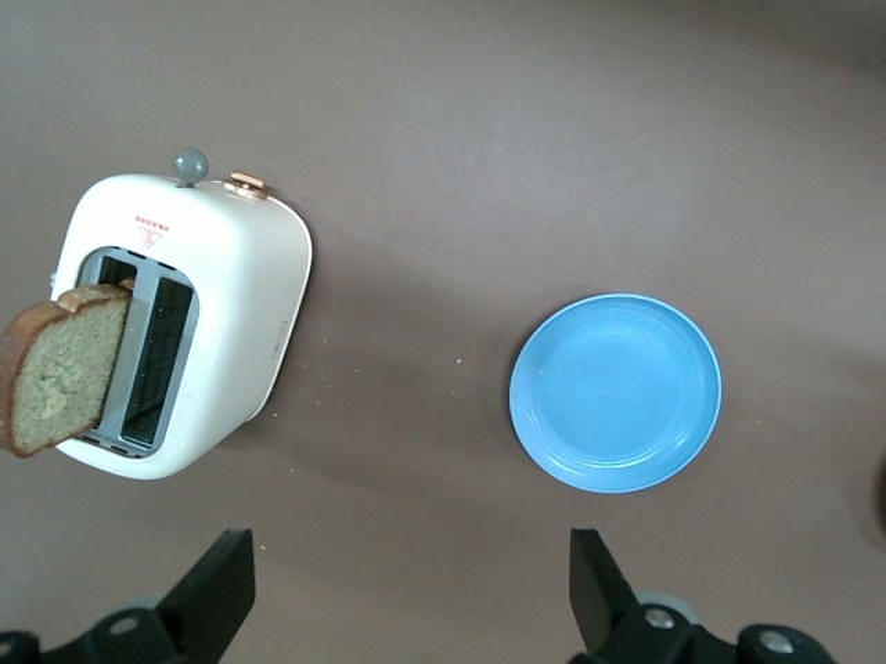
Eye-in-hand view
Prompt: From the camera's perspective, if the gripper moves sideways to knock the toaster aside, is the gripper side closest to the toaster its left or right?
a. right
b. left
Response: b. left

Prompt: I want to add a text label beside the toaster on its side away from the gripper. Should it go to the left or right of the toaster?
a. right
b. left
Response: b. left

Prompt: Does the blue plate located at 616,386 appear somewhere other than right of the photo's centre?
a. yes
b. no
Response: b. no

